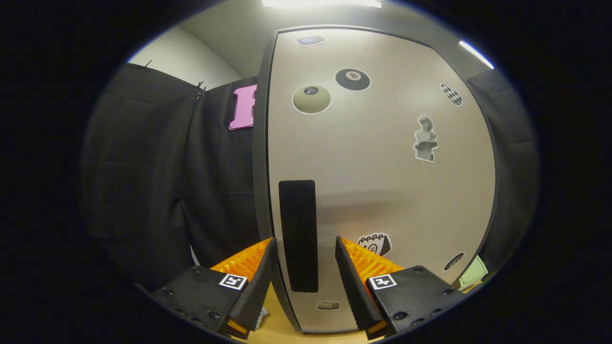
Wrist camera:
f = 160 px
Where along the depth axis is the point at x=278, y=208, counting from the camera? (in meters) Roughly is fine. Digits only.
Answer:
0.16
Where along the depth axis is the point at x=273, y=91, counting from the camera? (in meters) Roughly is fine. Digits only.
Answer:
0.18
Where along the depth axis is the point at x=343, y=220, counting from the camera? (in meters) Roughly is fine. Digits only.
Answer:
0.16
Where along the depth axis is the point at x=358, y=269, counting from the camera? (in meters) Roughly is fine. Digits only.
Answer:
0.09
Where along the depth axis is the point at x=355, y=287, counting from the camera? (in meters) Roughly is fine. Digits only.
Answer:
0.06
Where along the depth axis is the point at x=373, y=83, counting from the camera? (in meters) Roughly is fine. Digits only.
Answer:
0.17
